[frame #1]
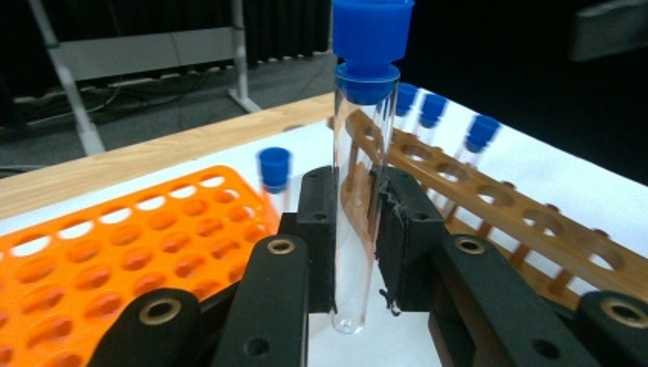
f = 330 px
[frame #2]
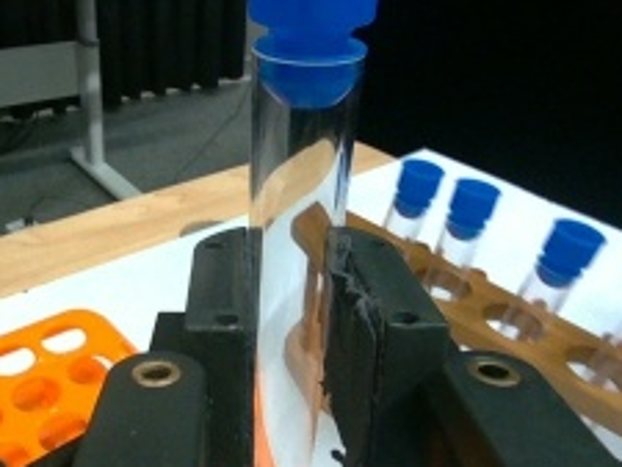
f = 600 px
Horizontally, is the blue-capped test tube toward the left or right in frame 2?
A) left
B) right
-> B
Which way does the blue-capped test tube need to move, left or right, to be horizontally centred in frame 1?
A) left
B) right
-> A
